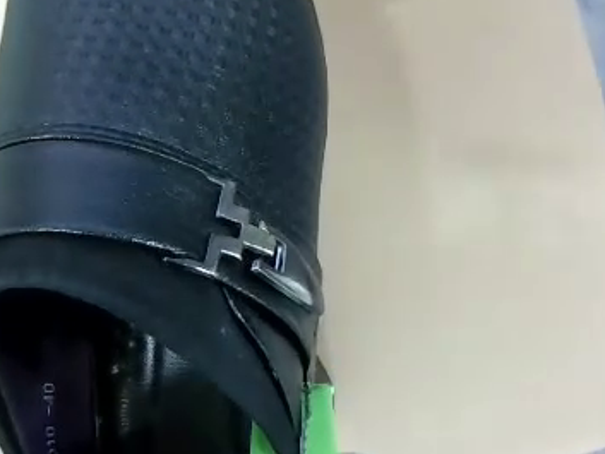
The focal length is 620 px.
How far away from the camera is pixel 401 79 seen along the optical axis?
1.322ft

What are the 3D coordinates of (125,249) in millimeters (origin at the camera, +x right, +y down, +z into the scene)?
(-31, 4, 105)

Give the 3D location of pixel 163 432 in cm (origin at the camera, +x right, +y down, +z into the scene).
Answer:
(-3.3, 5.0, 14.3)

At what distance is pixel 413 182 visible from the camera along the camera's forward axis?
0.422 meters

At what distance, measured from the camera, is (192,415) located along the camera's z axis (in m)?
0.144

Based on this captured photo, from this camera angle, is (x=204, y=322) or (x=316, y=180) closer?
(x=204, y=322)

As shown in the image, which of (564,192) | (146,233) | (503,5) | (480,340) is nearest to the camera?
(146,233)

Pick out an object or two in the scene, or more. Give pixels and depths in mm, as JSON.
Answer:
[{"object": "little metal buckle", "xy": [249, 247], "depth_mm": 120}]

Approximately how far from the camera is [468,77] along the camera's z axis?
0.398 metres

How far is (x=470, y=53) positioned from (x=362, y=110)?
0.272ft

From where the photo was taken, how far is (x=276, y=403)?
0.382 feet

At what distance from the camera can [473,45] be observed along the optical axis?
1.284 ft

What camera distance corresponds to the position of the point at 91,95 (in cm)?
11.7

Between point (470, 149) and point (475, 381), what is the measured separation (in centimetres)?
17.7

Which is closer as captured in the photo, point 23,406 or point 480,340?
point 23,406

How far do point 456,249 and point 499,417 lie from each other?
14.7cm

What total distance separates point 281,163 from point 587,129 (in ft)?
1.088

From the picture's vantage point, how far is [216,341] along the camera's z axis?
0.359 feet
